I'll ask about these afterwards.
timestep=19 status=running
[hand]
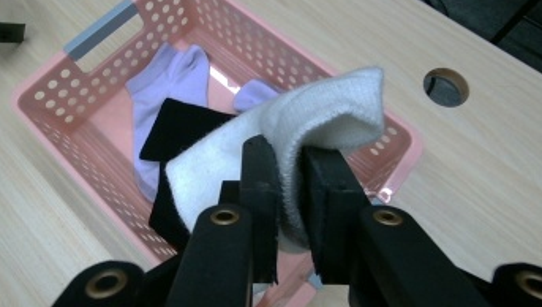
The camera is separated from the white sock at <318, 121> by 90 mm.
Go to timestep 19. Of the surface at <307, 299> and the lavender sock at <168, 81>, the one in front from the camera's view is the surface at <307, 299>.
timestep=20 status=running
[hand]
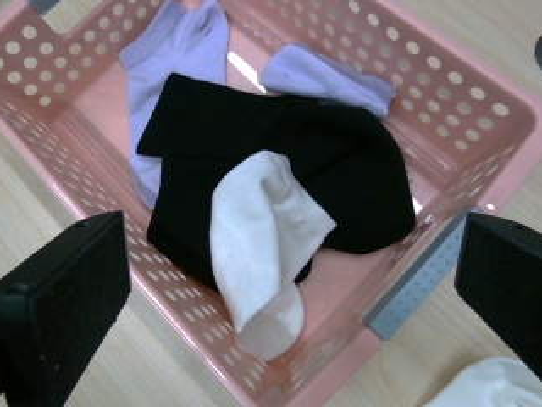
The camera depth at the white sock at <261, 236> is 217 mm.
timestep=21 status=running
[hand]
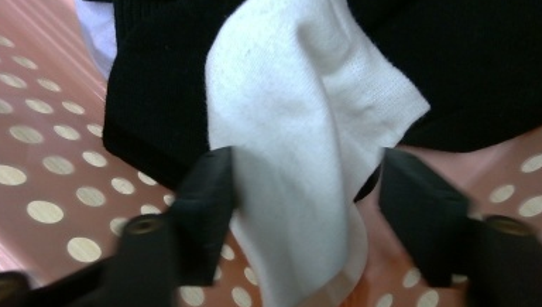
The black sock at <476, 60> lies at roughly 115 mm from the camera.
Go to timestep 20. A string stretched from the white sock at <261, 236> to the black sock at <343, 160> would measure 89 mm.
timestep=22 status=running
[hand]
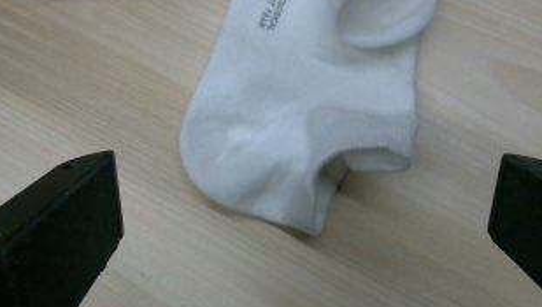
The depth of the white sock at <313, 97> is 158 mm.
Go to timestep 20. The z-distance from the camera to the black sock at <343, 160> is 264 mm.
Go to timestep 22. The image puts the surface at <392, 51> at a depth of 158 mm.
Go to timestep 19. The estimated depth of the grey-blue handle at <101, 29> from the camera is 309 mm.
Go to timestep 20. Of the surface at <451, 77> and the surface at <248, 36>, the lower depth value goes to the surface at <451, 77>.
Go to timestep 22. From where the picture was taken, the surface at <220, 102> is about 162 mm away.
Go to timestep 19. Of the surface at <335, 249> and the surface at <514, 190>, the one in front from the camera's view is the surface at <335, 249>.
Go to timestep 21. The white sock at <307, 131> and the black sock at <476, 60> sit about 82 mm from each other.
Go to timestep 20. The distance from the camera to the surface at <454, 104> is 227 mm.
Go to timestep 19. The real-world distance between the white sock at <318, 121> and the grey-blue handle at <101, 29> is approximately 297 mm.
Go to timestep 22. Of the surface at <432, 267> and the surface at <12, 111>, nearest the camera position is the surface at <432, 267>.
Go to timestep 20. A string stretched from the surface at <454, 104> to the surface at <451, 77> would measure 21 mm.
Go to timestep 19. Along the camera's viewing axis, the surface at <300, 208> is 98 mm out.
